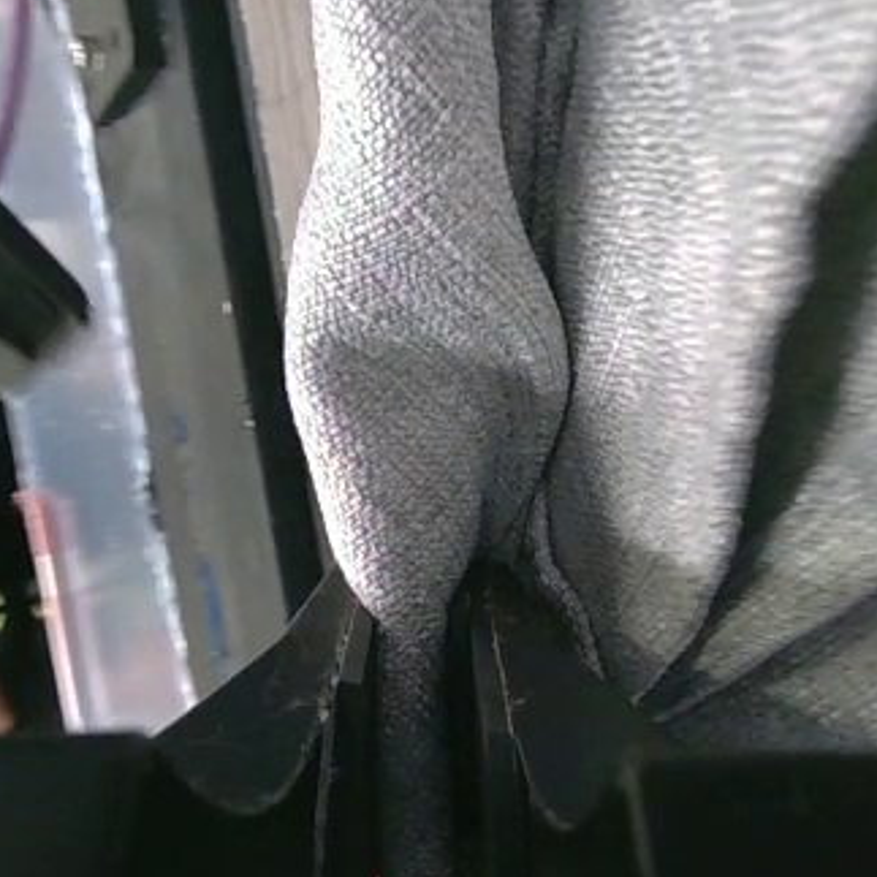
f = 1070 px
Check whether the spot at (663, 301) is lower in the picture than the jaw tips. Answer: No.
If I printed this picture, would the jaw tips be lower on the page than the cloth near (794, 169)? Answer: Yes.
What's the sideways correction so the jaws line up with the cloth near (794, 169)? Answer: 1.3 in to the right to line up with the cloth near (794, 169).
